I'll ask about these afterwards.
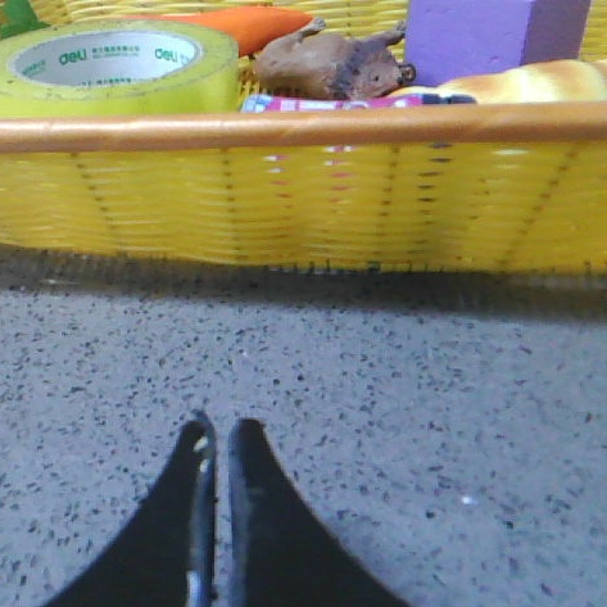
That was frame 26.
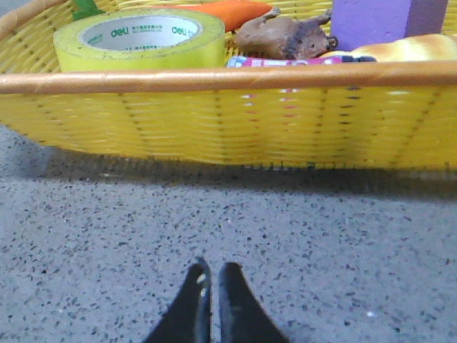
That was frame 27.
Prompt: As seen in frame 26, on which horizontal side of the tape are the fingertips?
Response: Right

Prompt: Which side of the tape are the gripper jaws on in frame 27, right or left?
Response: Right

